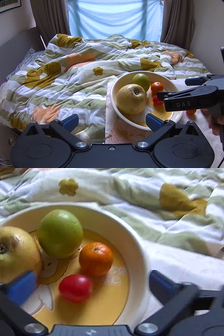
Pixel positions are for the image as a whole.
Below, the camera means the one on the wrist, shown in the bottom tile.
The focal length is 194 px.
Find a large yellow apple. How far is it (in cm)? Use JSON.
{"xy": [7, 255], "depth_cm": 16.2}
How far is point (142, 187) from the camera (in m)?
0.590
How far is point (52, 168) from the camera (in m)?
0.669
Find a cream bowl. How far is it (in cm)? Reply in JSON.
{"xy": [136, 246], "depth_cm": 20.5}
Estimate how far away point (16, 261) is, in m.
0.162
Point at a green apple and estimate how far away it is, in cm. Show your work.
Pixel: (61, 233)
Edge pixels: (46, 253), (73, 214)
Apparent span = √((73 - 46)² + (253 - 214)²) = 47 px
Physical span ≈ 5.2 cm
Distance = focal length × physical span / apparent span = 194 × 5.2 / 47 = 21.5 cm
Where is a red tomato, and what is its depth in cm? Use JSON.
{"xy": [76, 288], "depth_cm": 17.4}
